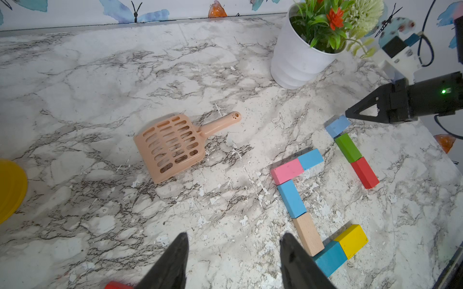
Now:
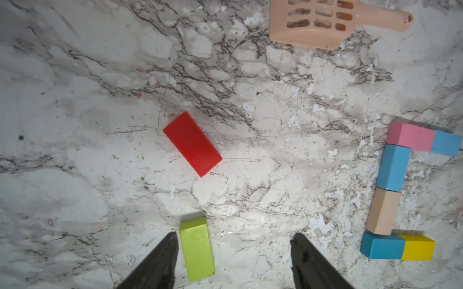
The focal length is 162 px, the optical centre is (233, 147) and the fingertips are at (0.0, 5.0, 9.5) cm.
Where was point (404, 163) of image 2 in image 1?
[293, 191]
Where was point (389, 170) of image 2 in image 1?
[288, 203]
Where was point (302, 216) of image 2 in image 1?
[253, 287]
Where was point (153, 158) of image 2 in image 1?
out of view
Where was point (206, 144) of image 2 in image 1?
out of view
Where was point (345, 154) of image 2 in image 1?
[253, 214]
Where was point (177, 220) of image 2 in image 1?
out of view
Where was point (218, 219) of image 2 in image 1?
out of view
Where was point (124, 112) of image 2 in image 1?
out of view
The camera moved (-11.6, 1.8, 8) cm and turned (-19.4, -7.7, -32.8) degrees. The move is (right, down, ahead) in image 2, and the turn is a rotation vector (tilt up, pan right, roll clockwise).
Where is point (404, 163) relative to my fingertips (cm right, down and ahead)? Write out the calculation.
Same point in image 1: (293, 191)
Lens distortion: small
Without the rotation = (293, 191) rotated by (19.4, 7.7, 32.8) degrees = (295, 170)
Parallax in x = 295 − 404 = -109 px
Pixels from centre = 295 − 233 = 62 px
Depth = (focal length × move right − pixels from centre × move ahead) / parallax = (162 × (-11.6) − 62 × 8) / (-109) = (-1879.2 − 496) / (-109) = -2375.2 / (-109) = 21.8 cm
Right of the camera ≈ 22.9 cm
Down from the camera ≈ 2.0 cm
From the fingertips = (right, down, depth) − fingertips = (22.9, 2.0, 21.8) − (0.0, 5.0, 9.5) = (22.9, -3.0, 12.3) cm
Between the fingers? no
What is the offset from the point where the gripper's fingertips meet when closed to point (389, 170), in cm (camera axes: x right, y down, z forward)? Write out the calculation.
Same point in image 1: (288, 203)
Lens distortion: small
Without the rotation = (288, 203) rotated by (19.4, 7.7, 32.8) degrees = (283, 175)
Parallax in x = 283 − 389 = -106 px
Pixels from centre = 283 − 233 = 50 px
Depth = (focal length × move right − pixels from centre × move ahead) / parallax = (162 × (-11.6) − 50 × 8) / (-106) = (-1879.2 − 400) / (-106) = -2279.2 / (-106) = 21.5 cm
Right of the camera ≈ 20.6 cm
Down from the camera ≈ 2.9 cm
From the fingertips = (right, down, depth) − fingertips = (20.6, 2.9, 21.5) − (0.0, 5.0, 9.5) = (20.6, -2.1, 12.0) cm
Between the fingers? no
